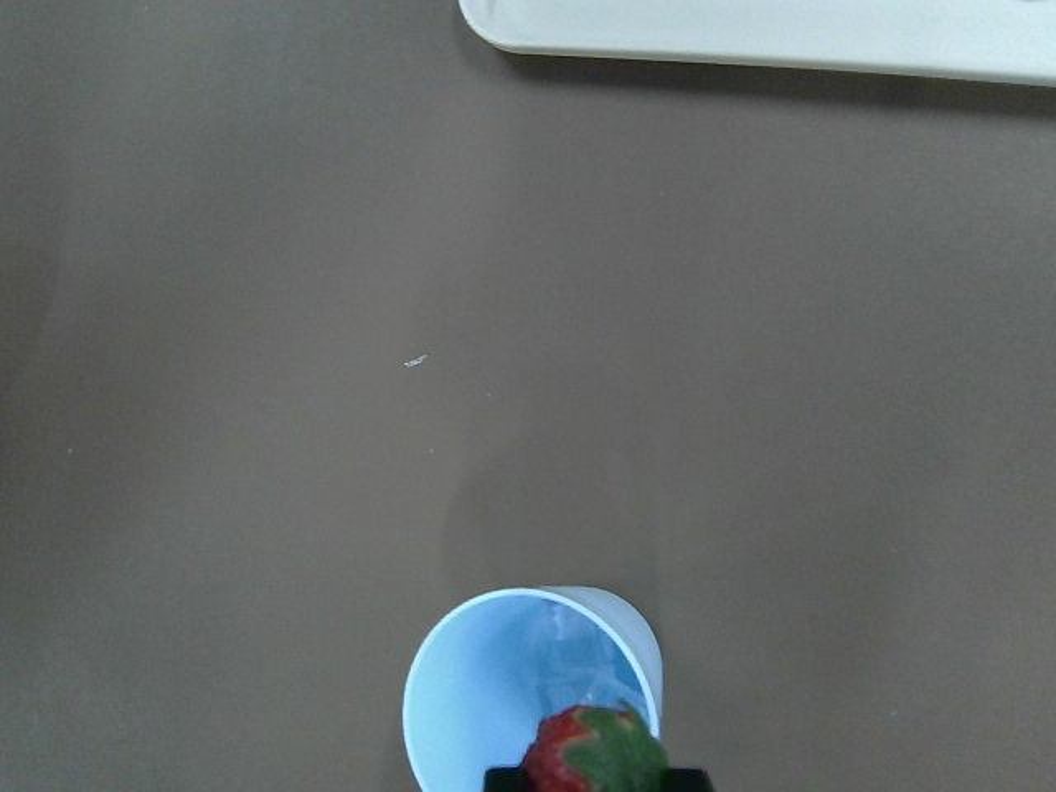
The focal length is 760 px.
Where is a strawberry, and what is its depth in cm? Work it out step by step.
Location: (588, 749)
Opposite edges: (530, 748), (662, 748)
Apparent span = 662 - 530 = 132 px
Physical span ~ 2.5 cm
Depth = focal length * physical span / apparent span = 760 * 2.5 / 132 = 14.4 cm
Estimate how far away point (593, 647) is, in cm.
29.1
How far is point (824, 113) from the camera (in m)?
0.294
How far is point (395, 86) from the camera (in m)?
0.356
